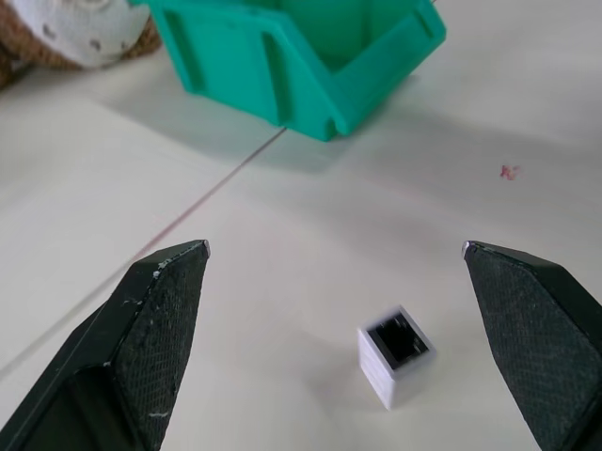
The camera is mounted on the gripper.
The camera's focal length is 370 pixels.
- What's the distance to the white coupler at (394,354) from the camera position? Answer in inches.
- It's roughly 4.8 inches from the lens.
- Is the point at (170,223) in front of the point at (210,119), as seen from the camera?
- Yes.
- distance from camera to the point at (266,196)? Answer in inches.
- Looks like 8.6 inches.
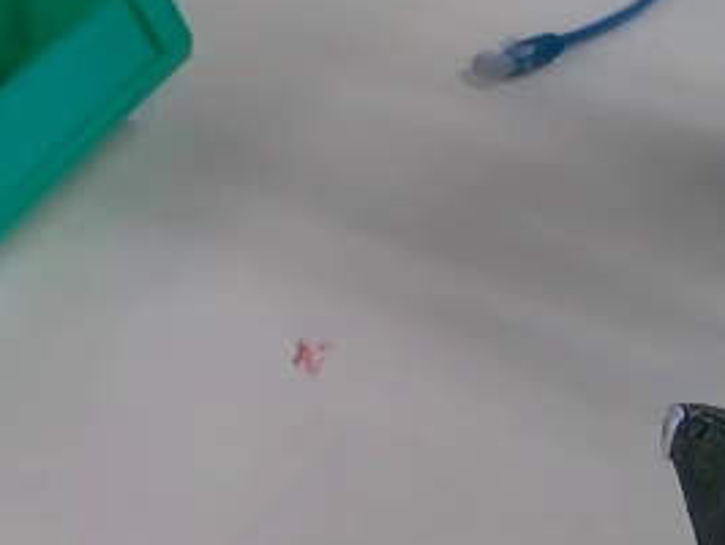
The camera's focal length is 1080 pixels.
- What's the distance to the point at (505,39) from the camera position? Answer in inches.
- It's roughly 16.8 inches from the lens.
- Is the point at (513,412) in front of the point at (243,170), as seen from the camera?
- Yes.
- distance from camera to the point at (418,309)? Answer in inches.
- Looks like 12.0 inches.
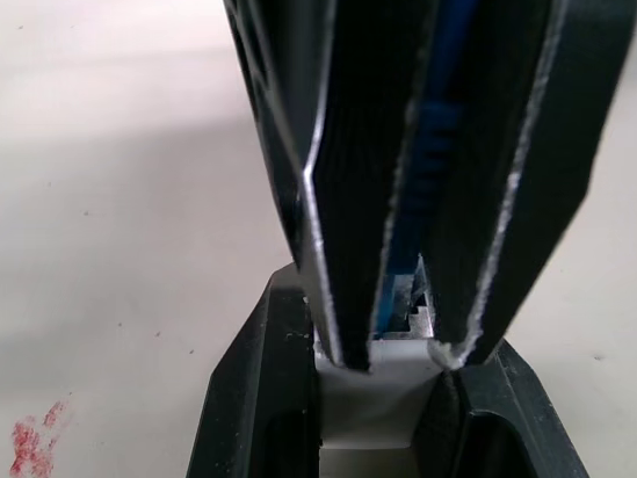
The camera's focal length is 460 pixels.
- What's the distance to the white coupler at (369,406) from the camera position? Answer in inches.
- It's roughly 2.8 inches from the lens.
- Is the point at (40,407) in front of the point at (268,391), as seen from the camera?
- No.
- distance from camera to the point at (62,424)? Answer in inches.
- Looks like 3.7 inches.
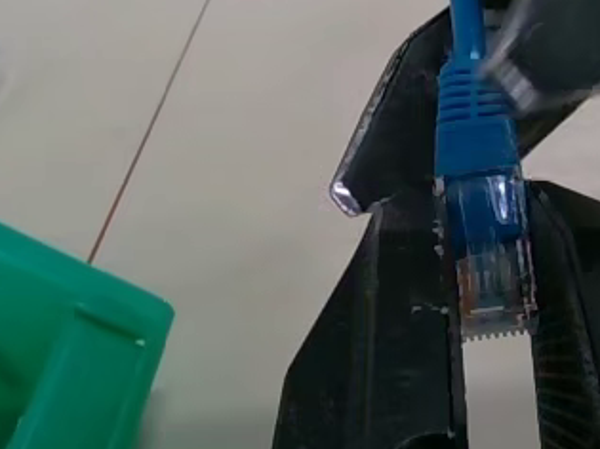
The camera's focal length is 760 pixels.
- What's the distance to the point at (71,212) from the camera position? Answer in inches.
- It's roughly 13.7 inches from the lens.
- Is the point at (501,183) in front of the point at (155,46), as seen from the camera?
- Yes.
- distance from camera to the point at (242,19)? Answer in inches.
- Looks like 16.8 inches.
